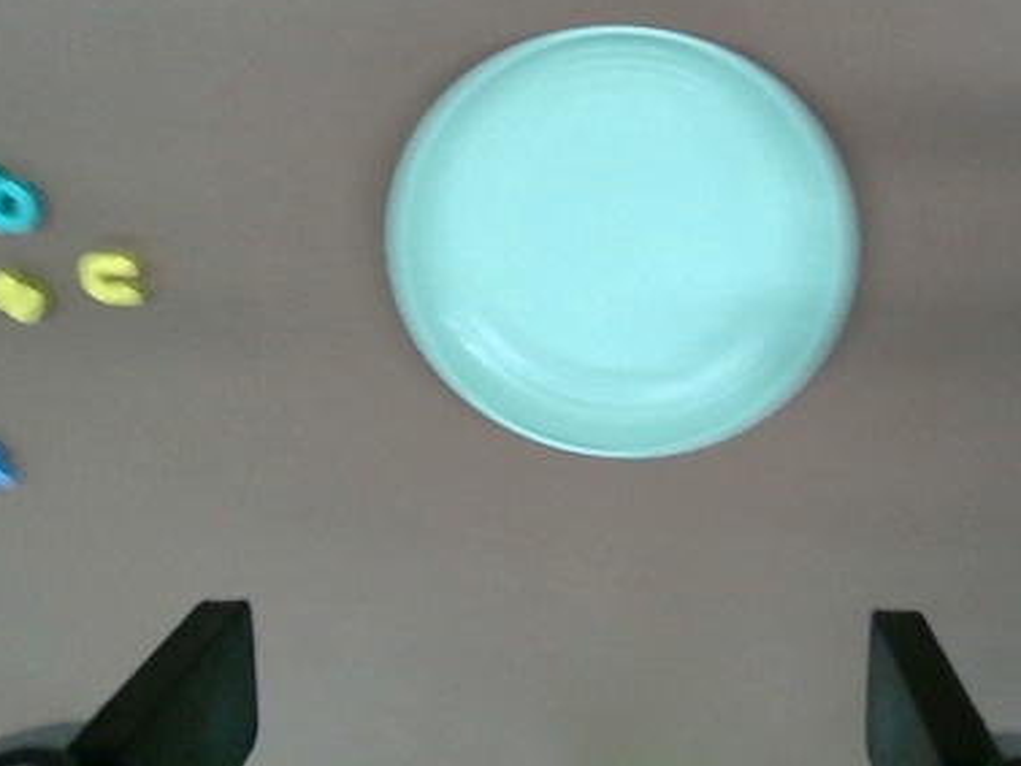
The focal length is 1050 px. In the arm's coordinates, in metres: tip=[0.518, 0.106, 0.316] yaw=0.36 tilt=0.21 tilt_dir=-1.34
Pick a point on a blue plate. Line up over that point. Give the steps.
Blue plate: pixel (624, 212)
Where the gripper would land: (628, 160)
Gap right in the image ≈ -0.002 m
Gap up in the image ≈ -0.024 m
Image right, in the arm's axes = (cos(yaw), sin(yaw)) = (cos(0.36), sin(0.36)) = (0.936, 0.352)
Image up, in the arm's axes = (-sin(yaw), cos(yaw)) = (-0.352, 0.936)
Move = gap right × image right + gap up × image up = -0.002 × (0.936, 0.352) + (-0.024) × (-0.352, 0.936) = (0.007, -0.023) m
New position = tip + move = (0.518, 0.106) + (0.007, -0.023) = (0.525, 0.083) m
Distance to move = √(0.007² + (-0.023)²) = 0.024 m
Lined up to begin with (within 0.02 m)? 0.024 ≥ 0.02, so no
